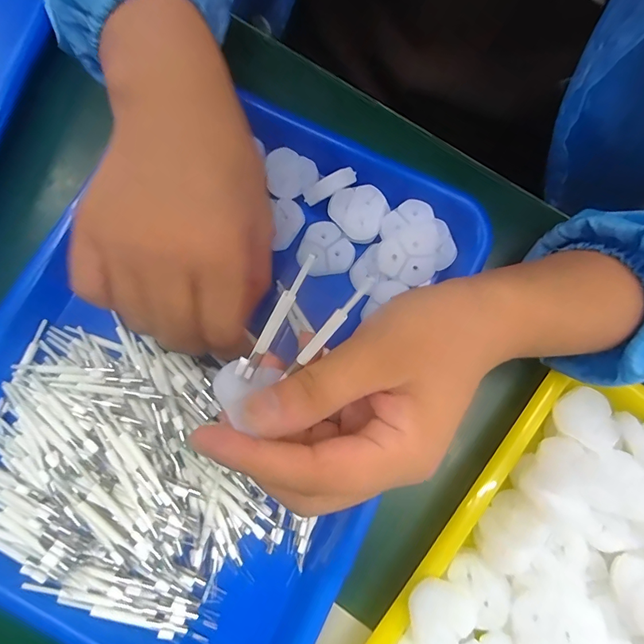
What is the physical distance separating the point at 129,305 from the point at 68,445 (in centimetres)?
9.0

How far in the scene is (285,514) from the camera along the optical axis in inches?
9.87

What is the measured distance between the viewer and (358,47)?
0.317m

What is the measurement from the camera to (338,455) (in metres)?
0.158

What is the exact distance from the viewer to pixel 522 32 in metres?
0.278

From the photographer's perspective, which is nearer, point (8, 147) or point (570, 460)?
point (570, 460)

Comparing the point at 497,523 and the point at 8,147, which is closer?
the point at 497,523

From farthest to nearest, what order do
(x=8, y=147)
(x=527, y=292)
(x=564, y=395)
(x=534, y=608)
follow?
(x=8, y=147)
(x=564, y=395)
(x=534, y=608)
(x=527, y=292)

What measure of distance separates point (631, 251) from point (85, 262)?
0.271 meters

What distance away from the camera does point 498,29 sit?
0.284 m

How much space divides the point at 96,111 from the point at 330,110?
187 mm

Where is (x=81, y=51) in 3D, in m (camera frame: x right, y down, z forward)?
(-0.136, -0.153, 0.235)

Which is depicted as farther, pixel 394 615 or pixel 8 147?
pixel 8 147

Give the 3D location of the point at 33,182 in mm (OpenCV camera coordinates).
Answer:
(-216, -104, 310)

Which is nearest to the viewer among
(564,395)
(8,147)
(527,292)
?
(527,292)

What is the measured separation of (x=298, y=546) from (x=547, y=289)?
0.198m

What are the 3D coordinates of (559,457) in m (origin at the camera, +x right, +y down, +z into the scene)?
(0.133, 0.076, 0.232)

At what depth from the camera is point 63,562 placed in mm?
223

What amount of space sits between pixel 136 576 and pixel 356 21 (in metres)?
0.393

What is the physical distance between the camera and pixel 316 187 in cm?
27.5

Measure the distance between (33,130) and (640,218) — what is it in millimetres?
400

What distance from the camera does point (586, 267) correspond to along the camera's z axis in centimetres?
21.3

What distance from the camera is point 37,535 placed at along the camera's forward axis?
0.743 ft
